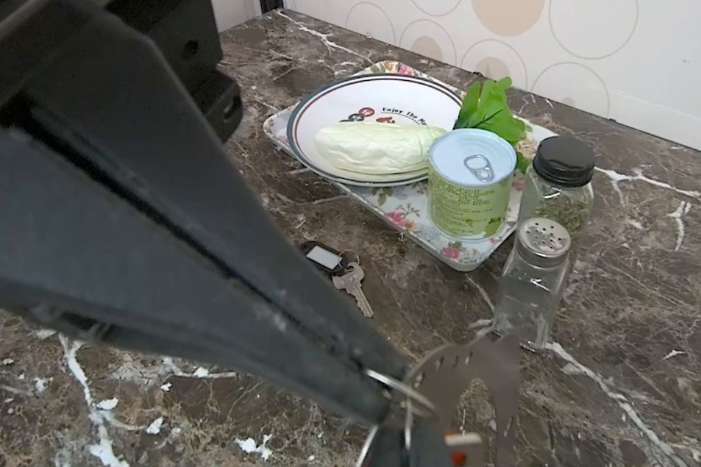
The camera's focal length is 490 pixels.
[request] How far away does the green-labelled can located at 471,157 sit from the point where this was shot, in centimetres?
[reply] 42 cm.
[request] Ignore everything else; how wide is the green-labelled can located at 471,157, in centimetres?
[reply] 7 cm.
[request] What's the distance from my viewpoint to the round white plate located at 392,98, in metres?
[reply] 0.59 m.
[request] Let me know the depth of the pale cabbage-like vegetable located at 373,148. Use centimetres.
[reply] 47 cm.
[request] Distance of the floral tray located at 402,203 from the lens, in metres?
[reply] 0.47 m.
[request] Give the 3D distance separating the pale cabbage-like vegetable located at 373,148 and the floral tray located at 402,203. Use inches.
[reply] 2 in.
